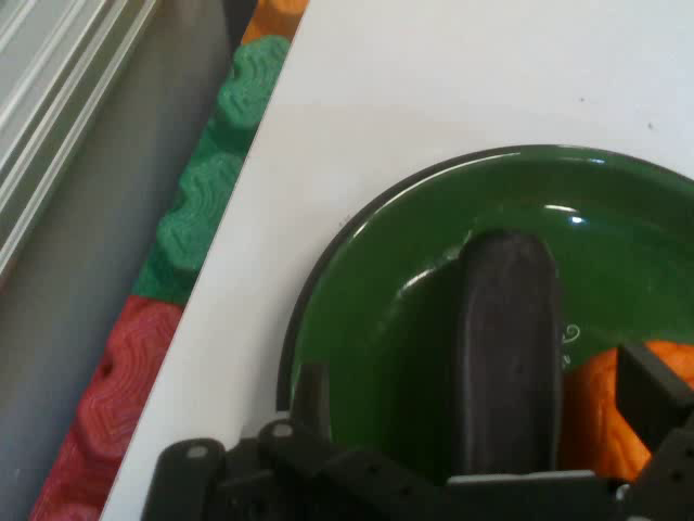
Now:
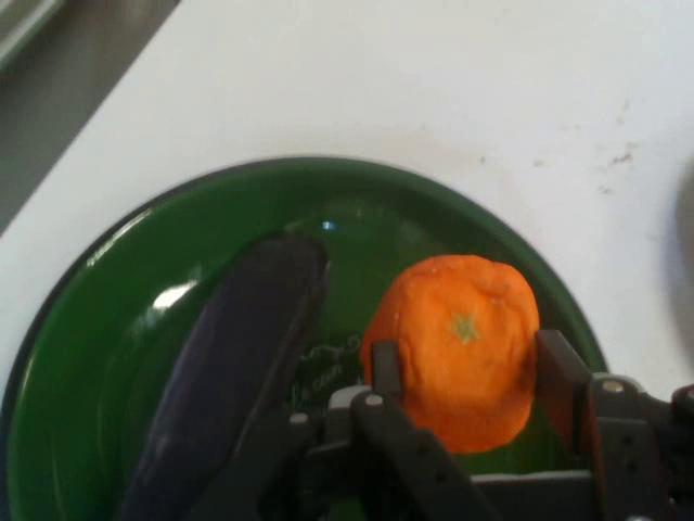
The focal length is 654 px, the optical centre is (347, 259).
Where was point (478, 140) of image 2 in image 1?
[642, 105]
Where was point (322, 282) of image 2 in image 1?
[557, 276]
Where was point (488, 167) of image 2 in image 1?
[659, 132]
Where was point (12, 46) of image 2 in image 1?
[115, 65]
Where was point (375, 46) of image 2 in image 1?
[513, 20]
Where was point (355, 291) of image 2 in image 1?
[562, 278]
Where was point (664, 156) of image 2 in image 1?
out of view
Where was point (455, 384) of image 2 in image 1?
out of view
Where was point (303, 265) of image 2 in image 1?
[538, 261]
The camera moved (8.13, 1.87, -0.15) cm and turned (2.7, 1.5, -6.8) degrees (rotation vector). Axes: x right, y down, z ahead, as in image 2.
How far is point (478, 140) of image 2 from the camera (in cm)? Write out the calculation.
Match in image 1: (642, 105)
Lens distortion: small
Without the rotation = (642, 105) rotated by (-2.7, -1.5, 6.8) degrees = (633, 173)
Disparity in x = 633 − 478 = 155 px
Pixels from centre = 633 − 347 = 286 px
Depth = (focal length × move right − pixels from centre × move ahead) / disparity = (654 × 8.13 − 286 × (-0.15)) / 155 = (5317.02 − (-42.9)) / 155 = 5359.92 / 155 = 34.6 cm
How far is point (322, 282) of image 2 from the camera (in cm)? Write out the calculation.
Match in image 1: (557, 276)
Lens distortion: small
Without the rotation = (557, 276) rotated by (-2.7, -1.5, 6.8) degrees = (534, 330)
Disparity in x = 534 − 322 = 212 px
Pixels from centre = 534 − 347 = 187 px
Depth = (focal length × move right − pixels from centre × move ahead) / disparity = (654 × 8.13 − 187 × (-0.15)) / 212 = (5317.02 − (-28.05)) / 212 = 5345.07 / 212 = 25.2 cm
